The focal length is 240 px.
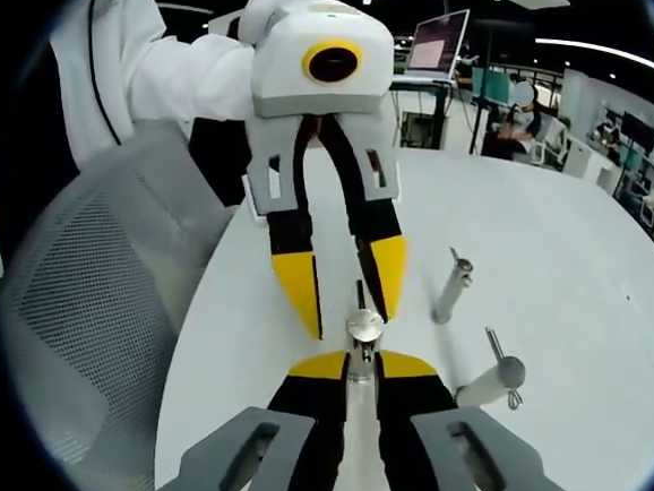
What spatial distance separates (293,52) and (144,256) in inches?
8.92

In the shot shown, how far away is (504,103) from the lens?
1.11 m

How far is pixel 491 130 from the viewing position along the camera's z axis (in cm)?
169.5

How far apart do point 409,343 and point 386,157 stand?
0.442 feet

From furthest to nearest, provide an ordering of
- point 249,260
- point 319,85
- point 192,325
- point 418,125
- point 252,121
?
1. point 418,125
2. point 249,260
3. point 192,325
4. point 252,121
5. point 319,85

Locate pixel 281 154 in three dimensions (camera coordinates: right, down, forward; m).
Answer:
(-0.026, -0.049, 0.123)

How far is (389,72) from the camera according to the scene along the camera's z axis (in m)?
0.10

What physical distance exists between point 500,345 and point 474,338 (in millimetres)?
26

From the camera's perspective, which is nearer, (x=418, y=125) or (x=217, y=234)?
(x=217, y=234)

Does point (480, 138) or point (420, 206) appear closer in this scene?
point (420, 206)

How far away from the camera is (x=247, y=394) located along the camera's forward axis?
0.466ft

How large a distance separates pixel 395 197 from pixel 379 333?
7.4 cm

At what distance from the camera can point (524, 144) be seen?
5.078ft

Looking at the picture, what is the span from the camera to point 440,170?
408 mm

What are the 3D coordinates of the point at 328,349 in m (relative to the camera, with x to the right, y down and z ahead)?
(0.000, 0.078, 0.170)

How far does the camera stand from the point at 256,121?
0.401 ft

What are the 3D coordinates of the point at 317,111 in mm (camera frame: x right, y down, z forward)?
(-7, -77, 123)

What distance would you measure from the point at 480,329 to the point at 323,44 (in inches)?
8.82

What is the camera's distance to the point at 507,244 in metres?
0.24

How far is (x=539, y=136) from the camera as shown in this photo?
4.730 ft

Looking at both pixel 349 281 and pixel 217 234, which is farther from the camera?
pixel 217 234

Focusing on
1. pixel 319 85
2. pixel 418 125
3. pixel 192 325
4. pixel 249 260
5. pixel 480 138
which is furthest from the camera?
pixel 418 125

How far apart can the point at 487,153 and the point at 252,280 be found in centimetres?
243.3
